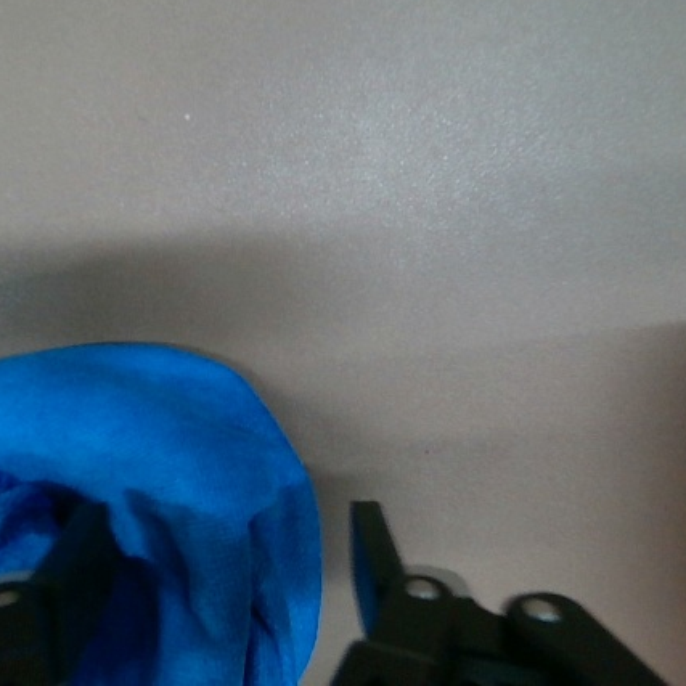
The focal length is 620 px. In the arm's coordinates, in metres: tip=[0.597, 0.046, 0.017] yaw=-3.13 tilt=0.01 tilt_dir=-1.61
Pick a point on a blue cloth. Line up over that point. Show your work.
Blue cloth: pixel (150, 429)
Going straight down, the gripper lands at: (229, 529)
Offset right in the image ≈ -0.020 m
Offset up in the image ≈ 0.028 m
Image right, in the arm's axes = (cos(yaw), sin(yaw)) = (cos(-3.13), sin(-3.13)) = (-1.000, -0.012)
Image up, in the arm's axes = (-sin(yaw), cos(yaw)) = (0.012, -1.000)
Move = offset right * image right + offset up * image up = -0.020 * (-1.000, -0.012) + 0.028 * (0.012, -1.000) = (0.020, -0.028) m
Target = tip + move = (0.597, 0.046) + (0.020, -0.028) = (0.617, 0.018) m
Distance to move = sqrt(0.020^2 + (-0.028)^2) = 0.034 m
Lined up to begin with (within 0.02 m)? 0.034 >= 0.02, so no
